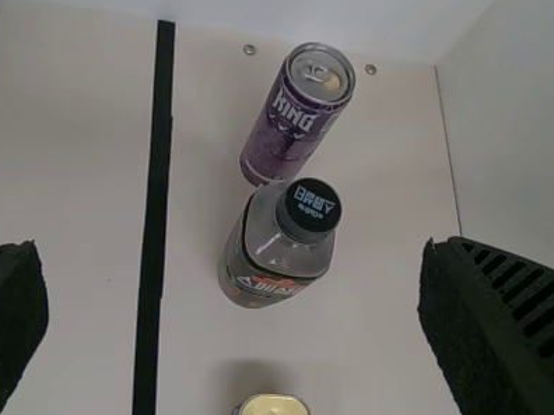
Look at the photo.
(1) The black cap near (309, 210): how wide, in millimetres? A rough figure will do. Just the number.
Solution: 41
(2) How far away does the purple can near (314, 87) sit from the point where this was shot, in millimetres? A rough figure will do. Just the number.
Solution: 400
